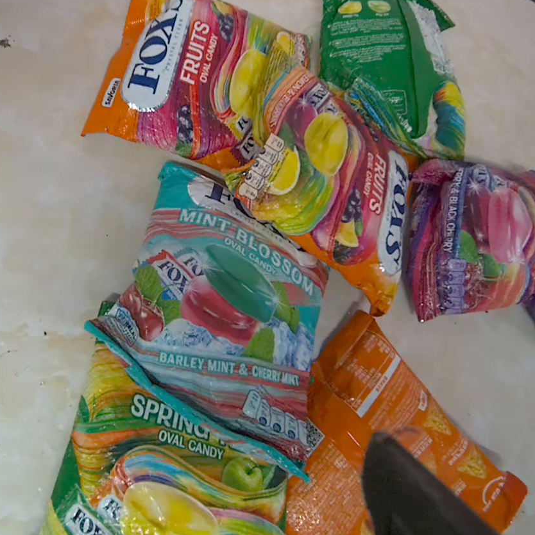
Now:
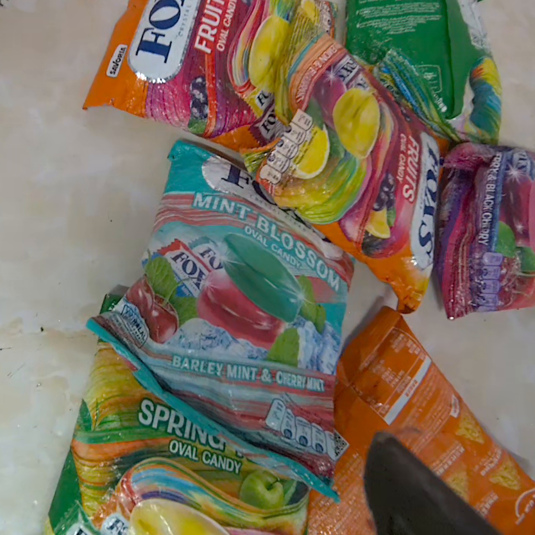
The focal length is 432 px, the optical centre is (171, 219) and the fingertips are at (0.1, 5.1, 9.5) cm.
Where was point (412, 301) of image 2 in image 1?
[382, 305]
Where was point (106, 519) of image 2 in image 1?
[102, 500]
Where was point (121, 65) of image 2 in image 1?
[115, 97]
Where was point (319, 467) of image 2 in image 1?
[292, 451]
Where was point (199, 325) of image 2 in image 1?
[182, 325]
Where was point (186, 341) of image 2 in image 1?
[171, 339]
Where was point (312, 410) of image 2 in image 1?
[286, 401]
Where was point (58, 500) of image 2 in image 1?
[59, 485]
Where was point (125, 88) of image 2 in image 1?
[118, 117]
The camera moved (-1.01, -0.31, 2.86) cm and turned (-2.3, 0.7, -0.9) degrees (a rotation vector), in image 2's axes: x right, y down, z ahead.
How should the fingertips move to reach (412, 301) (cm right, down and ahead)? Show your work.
Match in image 1: (382, 305)
Lens distortion: small
With the camera's turn undone = (382, 305) rotated by (2.3, -0.7, 0.9) degrees = (373, 290)
Parallax in x = 373 - 412 = -39 px
Pixels from centre = 373 - 171 = 202 px
Depth = (focal length * move right - pixels from centre * move ahead) / parallax = (432 * (-1.01) - 202 * 2.86) / (-39) = (-436.32 - 577.72) / (-39) = -1014.04 / (-39) = 26.0 cm
Right of the camera ~ 14.6 cm
Down from the camera ~ 4.6 cm
From the fingertips = (right, down, depth) - fingertips = (14.6, 4.6, 26.0) - (0.1, 5.1, 9.5) = (14.5, -0.5, 16.5) cm
Between the fingers? no
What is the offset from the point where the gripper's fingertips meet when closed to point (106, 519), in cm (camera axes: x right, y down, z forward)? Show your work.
Match in image 1: (102, 500)
Lens distortion: small
With the camera's turn undone = (102, 500) rotated by (2.3, -0.7, 0.9) degrees = (94, 475)
Parallax in y = 475 - 519 = -44 px
Pixels from centre = 475 - 219 = 256 px
Depth = (focal length * move down - pixels from centre * move ahead) / parallax = (432 * (-0.31) - 256 * 2.86) / (-44) = (-133.92 - 732.16) / (-44) = -866.08 / (-44) = 19.7 cm
Right of the camera ~ -3.0 cm
Down from the camera ~ 12.8 cm
From the fingertips = (right, down, depth) - fingertips = (-3.0, 12.8, 19.7) - (0.1, 5.1, 9.5) = (-3.1, 7.7, 10.2) cm
Between the fingers? no
